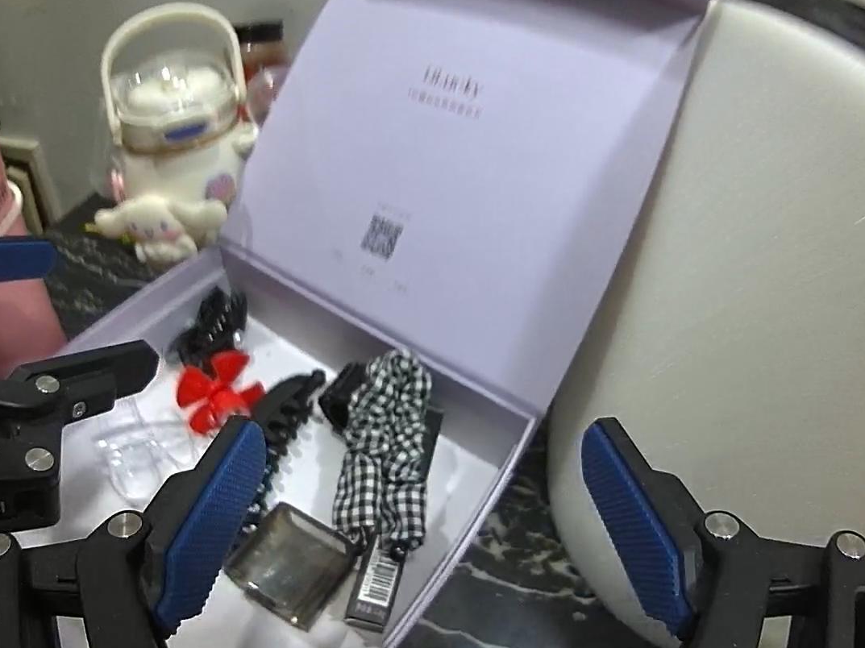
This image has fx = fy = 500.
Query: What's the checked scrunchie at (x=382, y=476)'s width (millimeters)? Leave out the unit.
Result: 35
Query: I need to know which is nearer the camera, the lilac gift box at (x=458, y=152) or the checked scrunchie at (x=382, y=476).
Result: checked scrunchie
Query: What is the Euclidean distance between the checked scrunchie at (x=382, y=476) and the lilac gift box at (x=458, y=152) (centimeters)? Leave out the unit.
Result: 15.8
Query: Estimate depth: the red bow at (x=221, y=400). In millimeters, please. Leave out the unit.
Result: 237
